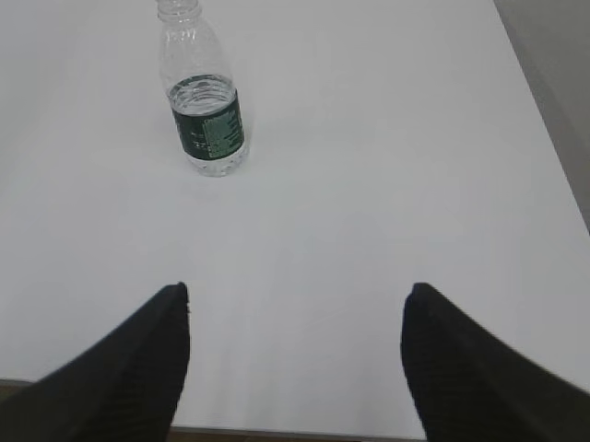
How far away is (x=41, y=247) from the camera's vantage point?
0.40m

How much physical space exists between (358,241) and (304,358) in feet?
0.37

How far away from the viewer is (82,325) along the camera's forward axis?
1.157ft

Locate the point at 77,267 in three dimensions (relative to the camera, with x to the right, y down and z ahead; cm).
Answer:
(-18.5, 5.3, 38.5)

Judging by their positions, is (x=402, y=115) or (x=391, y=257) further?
(x=402, y=115)

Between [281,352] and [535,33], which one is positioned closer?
[281,352]

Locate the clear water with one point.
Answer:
(202,91)

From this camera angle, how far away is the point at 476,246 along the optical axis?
38.8 centimetres

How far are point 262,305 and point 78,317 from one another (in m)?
0.14

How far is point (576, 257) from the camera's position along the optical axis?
37.9cm

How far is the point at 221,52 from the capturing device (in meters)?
0.38

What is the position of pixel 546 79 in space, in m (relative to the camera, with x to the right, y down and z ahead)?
(0.410, -0.206, 0.751)

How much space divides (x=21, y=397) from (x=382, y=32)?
1.968 feet

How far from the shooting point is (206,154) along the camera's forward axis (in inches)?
16.42

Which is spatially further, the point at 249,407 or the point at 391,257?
the point at 391,257

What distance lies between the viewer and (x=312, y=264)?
0.38 meters

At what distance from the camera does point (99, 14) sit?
2.079ft
